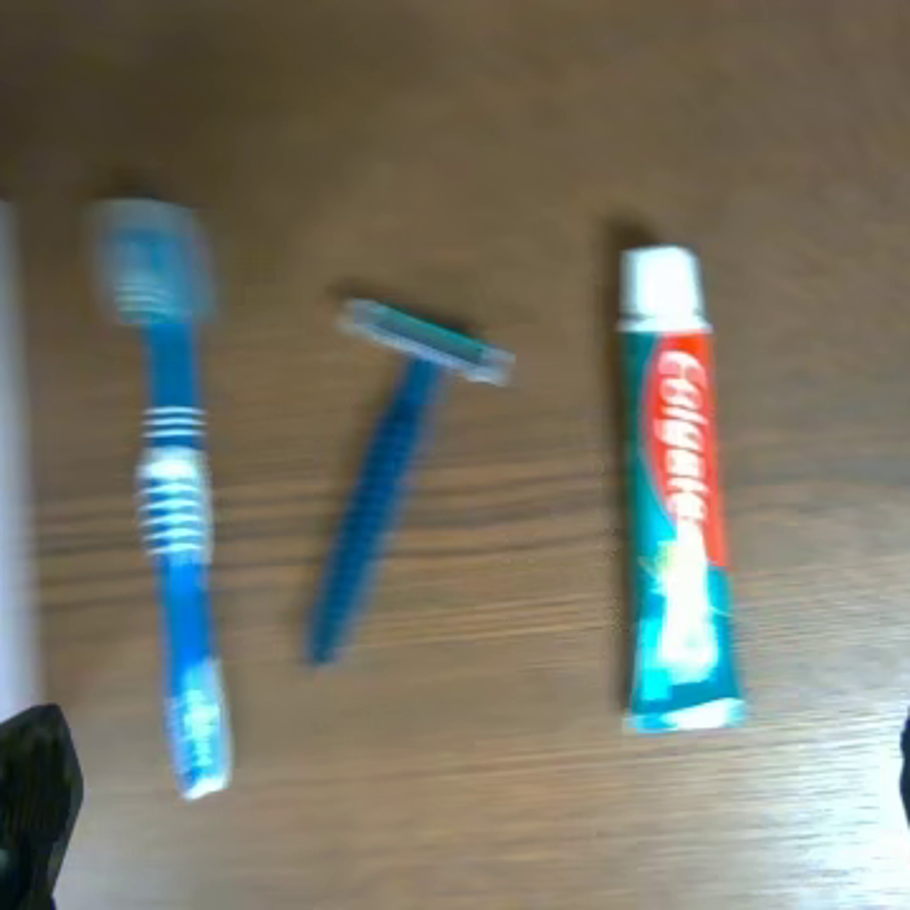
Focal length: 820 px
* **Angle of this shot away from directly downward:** 8°
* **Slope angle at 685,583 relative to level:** 7°
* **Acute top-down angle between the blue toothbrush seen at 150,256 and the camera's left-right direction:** 82°
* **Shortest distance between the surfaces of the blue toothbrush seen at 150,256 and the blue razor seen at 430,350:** 2.9 cm
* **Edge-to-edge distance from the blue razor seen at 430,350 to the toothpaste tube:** 3.4 cm
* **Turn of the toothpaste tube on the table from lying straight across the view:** 87°
